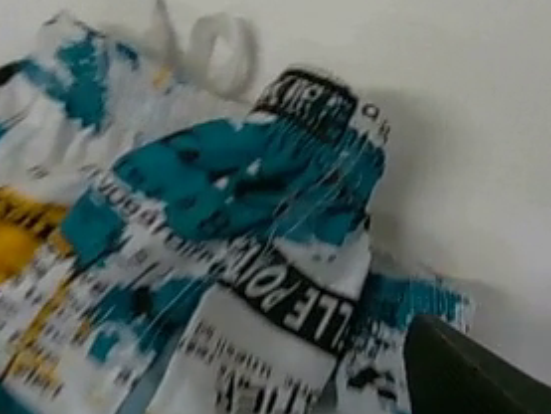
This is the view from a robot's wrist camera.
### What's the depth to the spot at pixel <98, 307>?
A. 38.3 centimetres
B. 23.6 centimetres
B

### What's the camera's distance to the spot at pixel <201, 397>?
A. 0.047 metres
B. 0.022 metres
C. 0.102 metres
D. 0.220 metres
D

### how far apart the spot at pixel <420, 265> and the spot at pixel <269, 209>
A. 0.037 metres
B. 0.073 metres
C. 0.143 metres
B

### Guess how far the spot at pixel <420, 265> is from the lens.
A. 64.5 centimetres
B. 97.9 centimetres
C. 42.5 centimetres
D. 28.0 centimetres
D

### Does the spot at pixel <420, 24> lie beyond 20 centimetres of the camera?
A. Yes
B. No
A

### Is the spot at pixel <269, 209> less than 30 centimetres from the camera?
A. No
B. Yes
B

